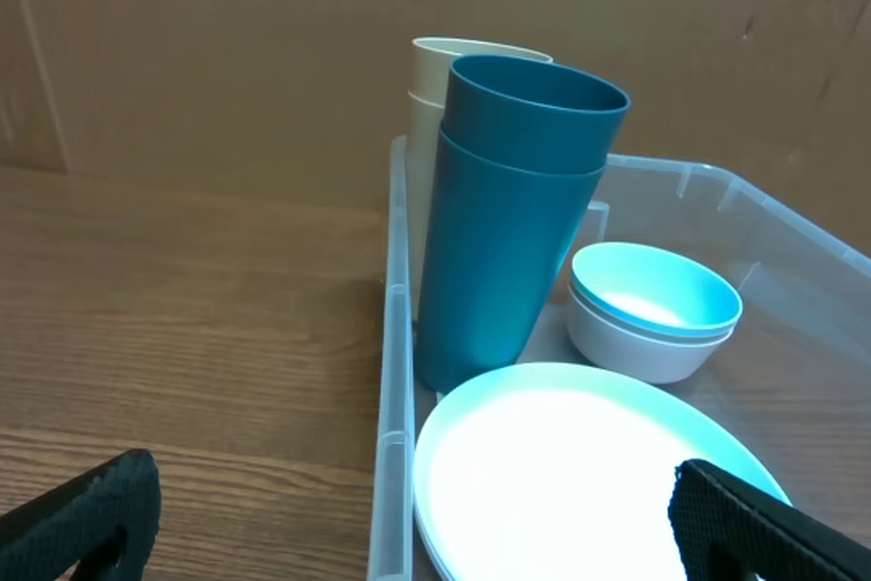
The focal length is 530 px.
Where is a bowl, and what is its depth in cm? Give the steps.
Pixel: (623, 349)
Edge pixels: (565, 315), (704, 361)
Span in pixels = sqrt((704 - 565)**2 + (361 - 315)**2) = 146 px
Physical span ~ 9.9 cm
Distance = focal length * physical span / span in pixels = 530 * 9.9 / 146 = 35.9 cm
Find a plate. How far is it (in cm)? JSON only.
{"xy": [555, 443], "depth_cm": 31.2}
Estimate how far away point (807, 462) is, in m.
0.339
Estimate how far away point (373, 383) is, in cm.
36.2
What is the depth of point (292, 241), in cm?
53.0
